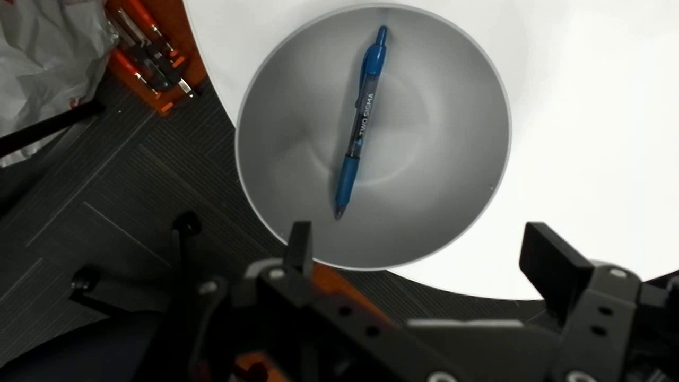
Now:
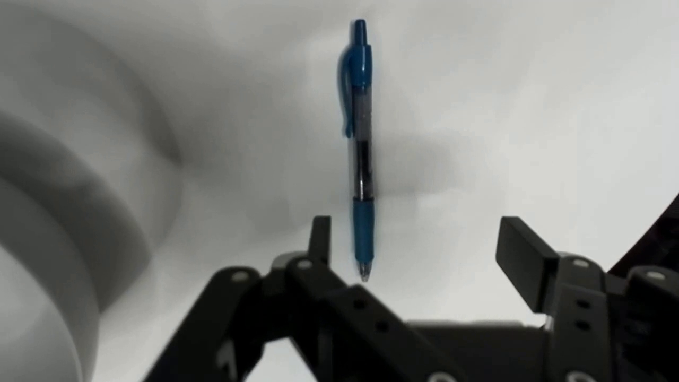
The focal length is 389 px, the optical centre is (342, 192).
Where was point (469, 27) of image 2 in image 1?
out of view
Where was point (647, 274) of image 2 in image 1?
on the gripper
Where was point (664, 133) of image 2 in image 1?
out of view
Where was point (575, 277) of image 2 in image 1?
on the gripper
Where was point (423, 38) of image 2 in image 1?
out of view
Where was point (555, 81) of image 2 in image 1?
out of view
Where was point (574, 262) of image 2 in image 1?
on the gripper
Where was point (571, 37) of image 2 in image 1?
out of view
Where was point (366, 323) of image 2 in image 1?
on the gripper
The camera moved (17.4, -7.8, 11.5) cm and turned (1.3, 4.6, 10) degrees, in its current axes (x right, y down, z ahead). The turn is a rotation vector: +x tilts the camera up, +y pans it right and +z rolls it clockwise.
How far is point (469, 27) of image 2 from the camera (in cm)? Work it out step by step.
Match in image 1: out of view, so can't triangulate
Estimated depth ~ 19.4 cm
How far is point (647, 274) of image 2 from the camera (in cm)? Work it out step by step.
Match in image 1: it moves with the camera, so can't triangulate
Estimated depth ~ 11.3 cm
